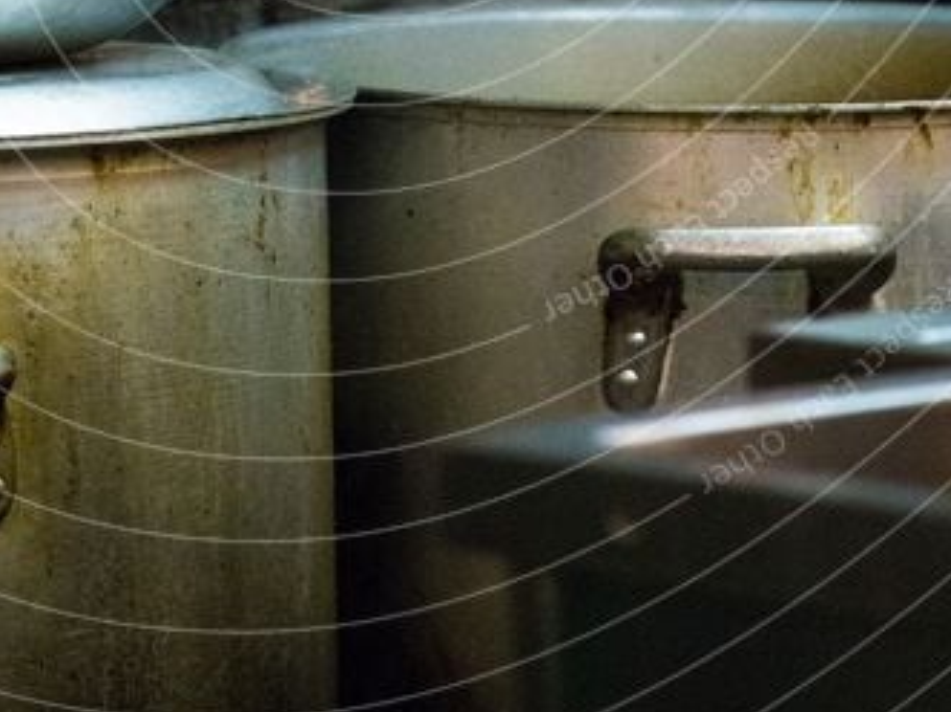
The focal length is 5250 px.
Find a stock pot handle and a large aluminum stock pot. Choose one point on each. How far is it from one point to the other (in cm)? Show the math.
Stock pot handle: pixel (719, 251), depth ≈ 221.4 cm
Large aluminum stock pot: pixel (673, 245), depth ≈ 221.6 cm
Offset in the image plane ≈ 1.9 cm
Depth offset = 221.6 − 221.4 = 0.2 cm
Distance = √(offset in the image plane² + depth offset²) = √(1.9² + 0.2²) = 1.9 cm
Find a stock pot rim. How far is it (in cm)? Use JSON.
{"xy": [719, 15], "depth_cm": 258.2}
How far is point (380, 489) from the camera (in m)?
2.380
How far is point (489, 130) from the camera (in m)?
2.296
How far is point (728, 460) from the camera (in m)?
2.229
